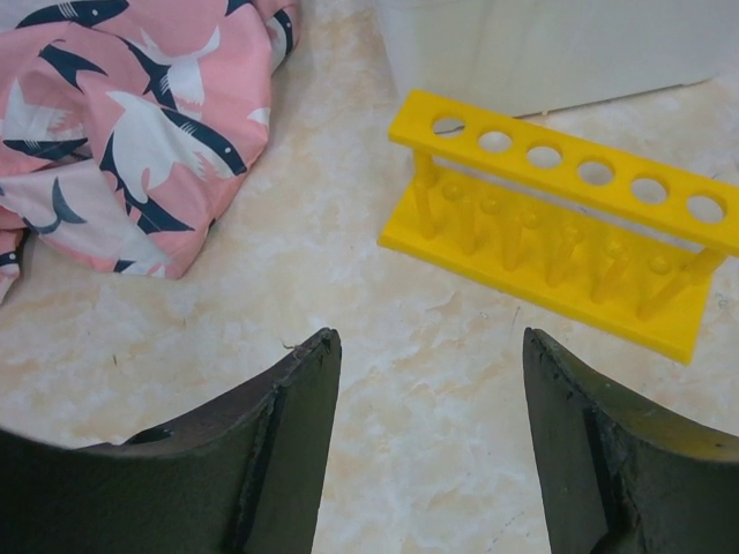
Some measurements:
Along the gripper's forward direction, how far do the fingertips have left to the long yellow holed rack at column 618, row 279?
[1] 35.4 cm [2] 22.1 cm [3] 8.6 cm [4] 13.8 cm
4
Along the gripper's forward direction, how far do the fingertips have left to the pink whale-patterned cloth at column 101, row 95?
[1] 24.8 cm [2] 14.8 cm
1
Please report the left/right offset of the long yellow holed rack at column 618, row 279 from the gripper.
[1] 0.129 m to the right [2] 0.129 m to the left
1
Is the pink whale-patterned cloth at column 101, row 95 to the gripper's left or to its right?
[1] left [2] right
1
